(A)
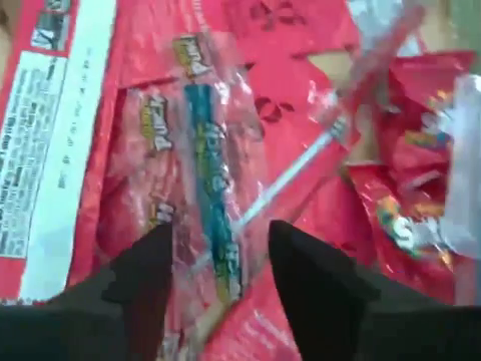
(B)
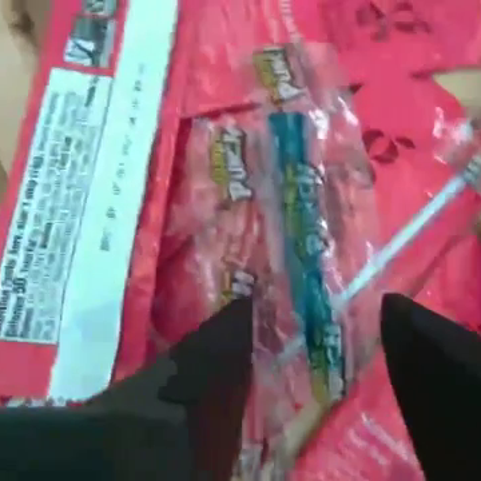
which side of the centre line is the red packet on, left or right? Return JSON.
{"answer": "left"}
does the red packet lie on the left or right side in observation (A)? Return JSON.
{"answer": "left"}
